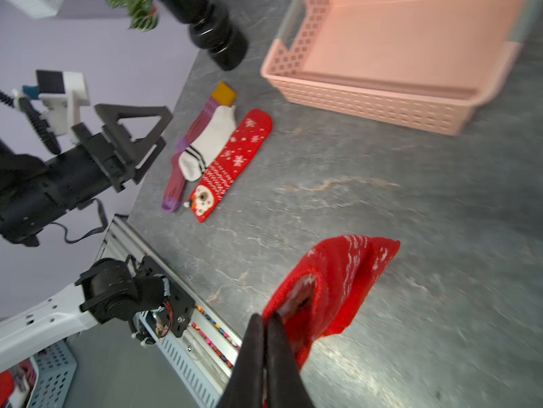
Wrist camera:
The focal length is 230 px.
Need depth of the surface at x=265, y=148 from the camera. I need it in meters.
0.437 meters
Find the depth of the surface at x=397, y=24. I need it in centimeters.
35.4 centimeters
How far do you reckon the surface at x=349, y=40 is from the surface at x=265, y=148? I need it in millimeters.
221 millimeters
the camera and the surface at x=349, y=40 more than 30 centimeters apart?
yes
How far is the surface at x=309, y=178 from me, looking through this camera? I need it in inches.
14.9 inches
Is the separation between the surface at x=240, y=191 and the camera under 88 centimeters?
yes
